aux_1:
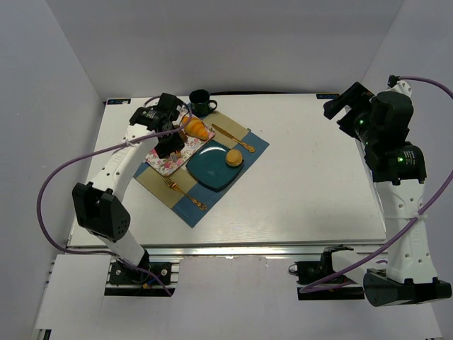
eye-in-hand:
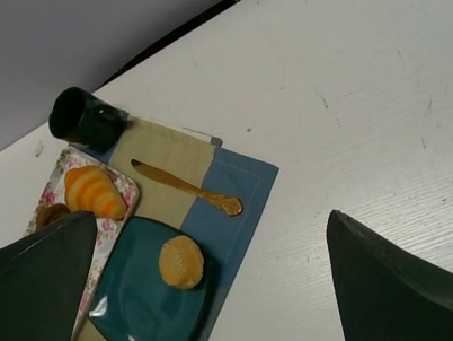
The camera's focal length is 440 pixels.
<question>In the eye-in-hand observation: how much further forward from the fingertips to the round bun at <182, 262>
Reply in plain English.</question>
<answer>The axial distance from the jaws to the round bun at <182, 262> is 7.2 inches.</answer>
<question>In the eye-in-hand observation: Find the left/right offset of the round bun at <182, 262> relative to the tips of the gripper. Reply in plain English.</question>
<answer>The left/right gap between the gripper fingers and the round bun at <182, 262> measures 2.1 inches left.</answer>
